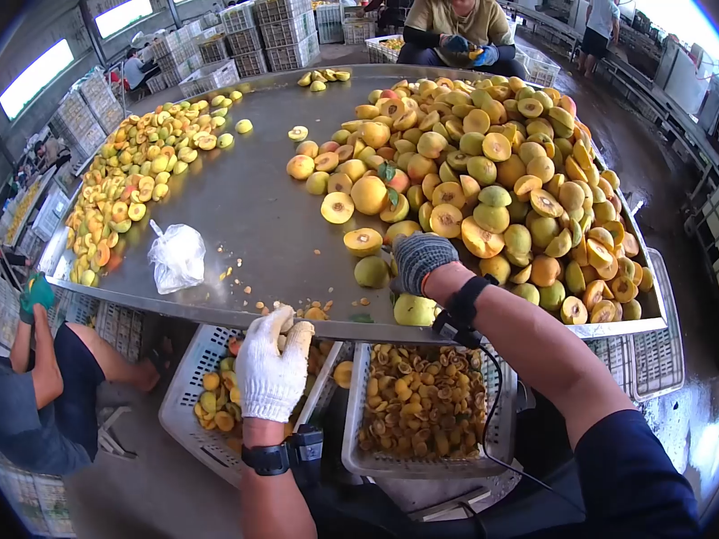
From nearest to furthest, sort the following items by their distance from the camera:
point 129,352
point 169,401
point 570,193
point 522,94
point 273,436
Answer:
point 273,436 → point 570,193 → point 522,94 → point 169,401 → point 129,352

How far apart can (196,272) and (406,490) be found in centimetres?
81.2

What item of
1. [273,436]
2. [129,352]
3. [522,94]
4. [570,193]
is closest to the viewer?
[273,436]

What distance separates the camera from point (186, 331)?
894 mm

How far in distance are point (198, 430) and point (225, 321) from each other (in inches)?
17.90

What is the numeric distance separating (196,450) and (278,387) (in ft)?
1.595

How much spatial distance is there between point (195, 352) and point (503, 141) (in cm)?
83.2

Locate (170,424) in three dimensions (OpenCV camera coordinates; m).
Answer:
(-0.475, 0.384, 0.487)

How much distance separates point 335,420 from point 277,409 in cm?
51.9

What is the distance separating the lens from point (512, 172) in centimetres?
43.9

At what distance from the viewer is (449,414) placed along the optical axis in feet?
1.872

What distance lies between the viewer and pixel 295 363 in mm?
284

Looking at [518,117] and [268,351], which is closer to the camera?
[268,351]

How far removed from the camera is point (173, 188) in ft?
2.366

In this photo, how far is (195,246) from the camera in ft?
1.675

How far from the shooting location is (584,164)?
39.5cm

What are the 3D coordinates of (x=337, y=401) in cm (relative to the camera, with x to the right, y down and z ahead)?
(-6.1, 36.4, 70.2)

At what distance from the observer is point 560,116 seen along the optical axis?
383mm

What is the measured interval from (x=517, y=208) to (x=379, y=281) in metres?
0.288

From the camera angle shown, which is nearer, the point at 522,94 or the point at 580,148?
the point at 580,148

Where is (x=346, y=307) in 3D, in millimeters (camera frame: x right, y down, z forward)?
(-23, 65, 469)

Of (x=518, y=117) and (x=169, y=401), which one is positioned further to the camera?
(x=169, y=401)

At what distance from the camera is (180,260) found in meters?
0.459
